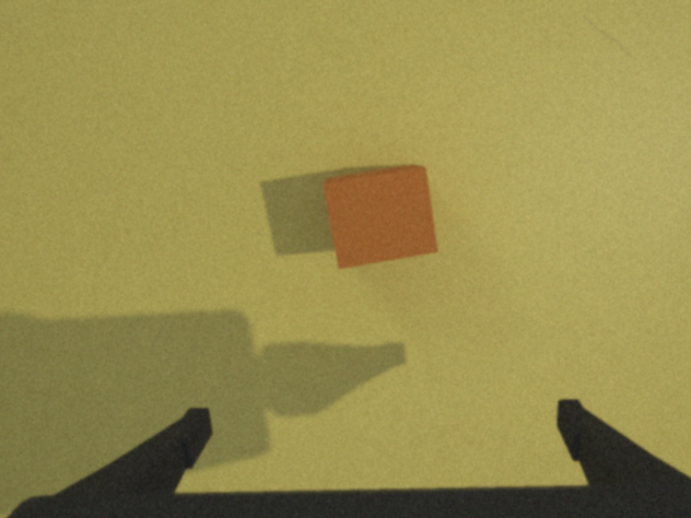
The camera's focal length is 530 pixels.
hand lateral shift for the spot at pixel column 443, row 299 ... 2 centimeters to the right
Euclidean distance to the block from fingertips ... 6 centimeters
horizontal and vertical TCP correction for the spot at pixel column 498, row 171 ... 4 centimeters to the right / 6 centimeters up
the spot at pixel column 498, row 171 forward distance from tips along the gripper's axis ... 6 centimeters
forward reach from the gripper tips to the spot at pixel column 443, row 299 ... 6 centimeters
